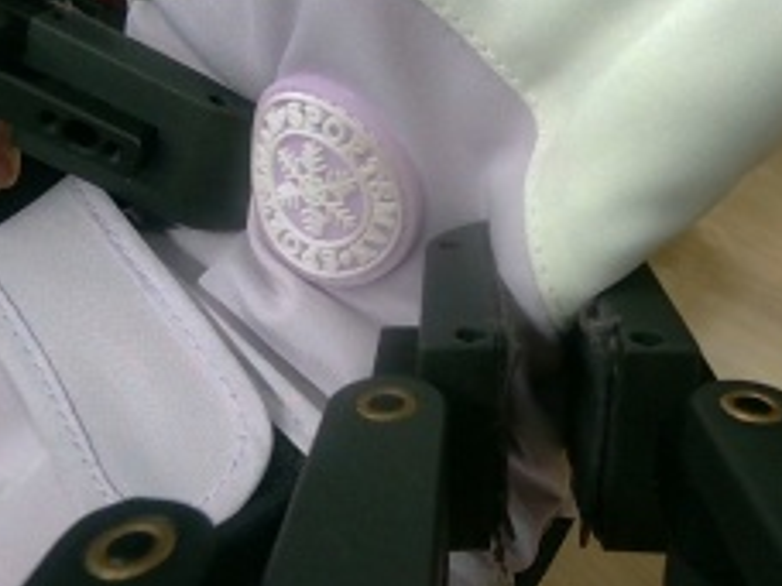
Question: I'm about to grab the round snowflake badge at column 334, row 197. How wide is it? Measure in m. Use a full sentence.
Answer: The span of the round snowflake badge at column 334, row 197 from edge to edge is 0.021 meters.

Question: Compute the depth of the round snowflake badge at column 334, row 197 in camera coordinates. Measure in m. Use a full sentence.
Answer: The camera sees the round snowflake badge at column 334, row 197 at a depth of 0.100 meters.

